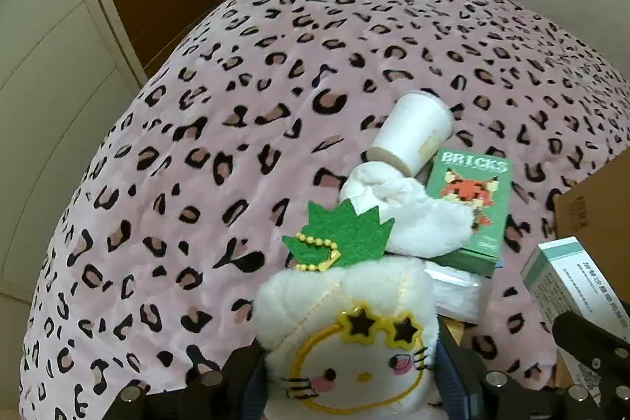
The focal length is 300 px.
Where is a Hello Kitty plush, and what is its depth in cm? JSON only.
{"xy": [347, 327], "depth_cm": 8.6}
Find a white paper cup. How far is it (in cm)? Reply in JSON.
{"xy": [419, 124], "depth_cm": 25.7}
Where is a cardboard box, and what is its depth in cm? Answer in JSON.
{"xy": [477, 180], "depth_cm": 25.4}
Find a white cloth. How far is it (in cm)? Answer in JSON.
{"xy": [429, 228], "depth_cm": 22.3}
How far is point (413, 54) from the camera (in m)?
0.361
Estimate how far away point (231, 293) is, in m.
0.252
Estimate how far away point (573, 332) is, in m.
0.105
